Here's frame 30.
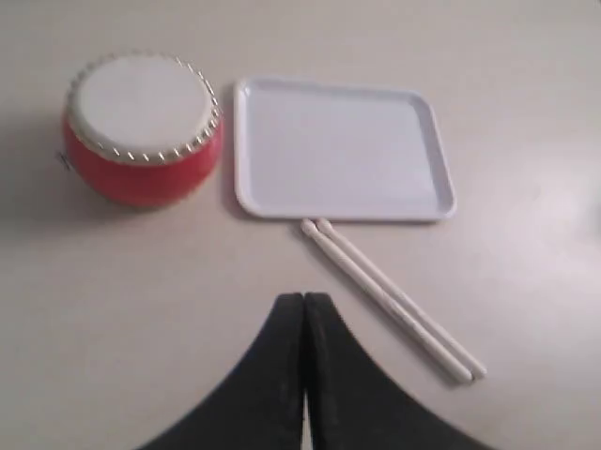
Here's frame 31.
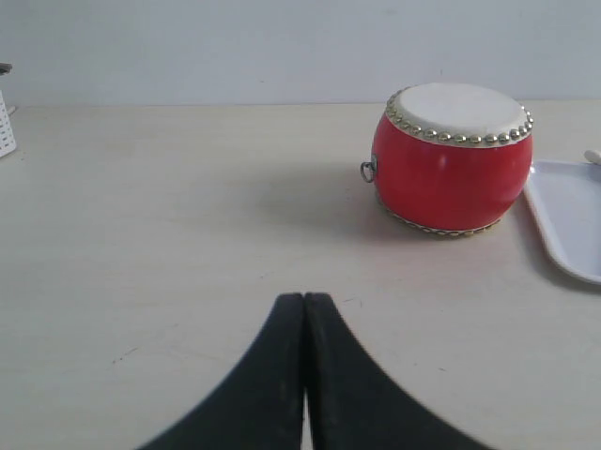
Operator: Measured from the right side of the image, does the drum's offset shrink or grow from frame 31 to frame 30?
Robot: Grow.
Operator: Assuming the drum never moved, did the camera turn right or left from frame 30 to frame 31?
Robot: Left.
